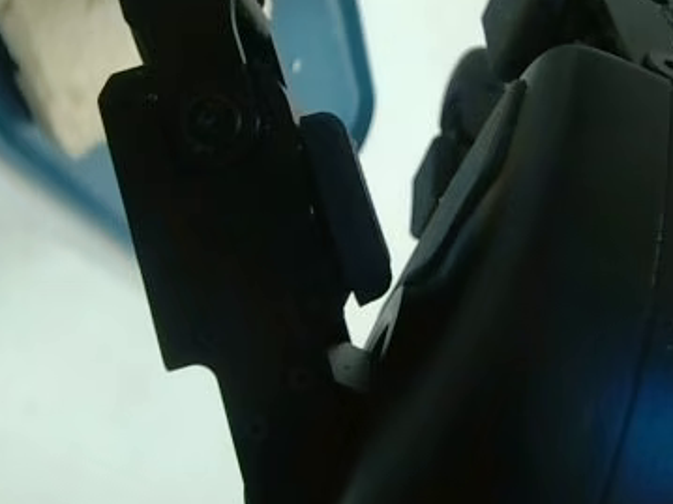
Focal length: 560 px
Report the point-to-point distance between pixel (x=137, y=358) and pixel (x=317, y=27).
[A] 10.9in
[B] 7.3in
[B] 7.3in
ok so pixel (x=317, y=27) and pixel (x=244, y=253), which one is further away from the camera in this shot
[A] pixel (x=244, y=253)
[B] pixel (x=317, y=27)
[B] pixel (x=317, y=27)
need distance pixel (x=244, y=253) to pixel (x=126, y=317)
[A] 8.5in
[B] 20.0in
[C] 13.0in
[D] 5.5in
[A] 8.5in
